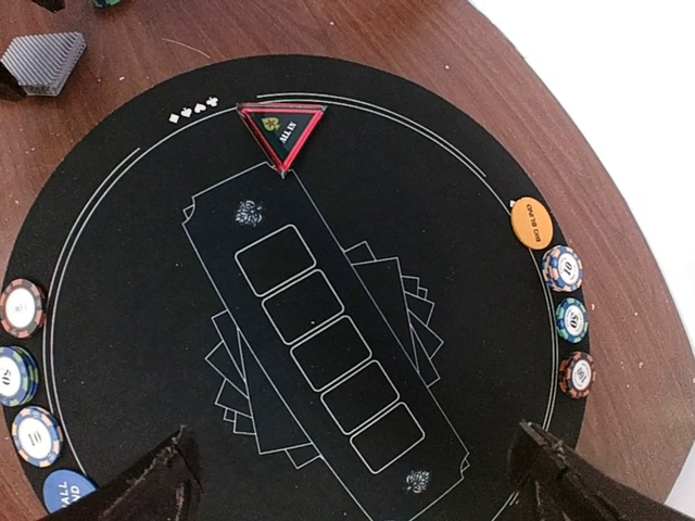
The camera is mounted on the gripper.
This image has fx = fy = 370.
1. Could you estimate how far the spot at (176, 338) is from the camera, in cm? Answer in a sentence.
The spot at (176, 338) lies at roughly 20.8 cm from the camera.
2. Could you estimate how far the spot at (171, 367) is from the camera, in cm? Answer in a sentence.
The spot at (171, 367) lies at roughly 20.3 cm from the camera.
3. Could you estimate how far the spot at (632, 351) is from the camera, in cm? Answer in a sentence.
The spot at (632, 351) lies at roughly 31.5 cm from the camera.
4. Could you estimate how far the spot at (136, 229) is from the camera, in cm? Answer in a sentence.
The spot at (136, 229) lies at roughly 21.6 cm from the camera.
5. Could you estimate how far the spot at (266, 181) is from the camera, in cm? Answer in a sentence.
The spot at (266, 181) lies at roughly 24.9 cm from the camera.
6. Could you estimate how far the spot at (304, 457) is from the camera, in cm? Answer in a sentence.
The spot at (304, 457) lies at roughly 21.1 cm from the camera.
